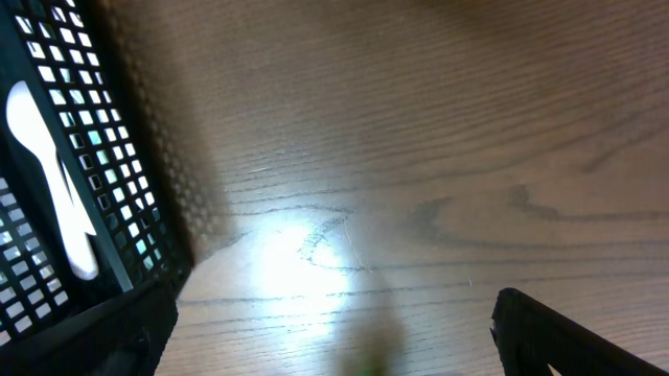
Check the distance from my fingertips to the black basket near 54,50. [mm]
The gap from the gripper tips to the black basket near 54,50 is around 209 millimetres.
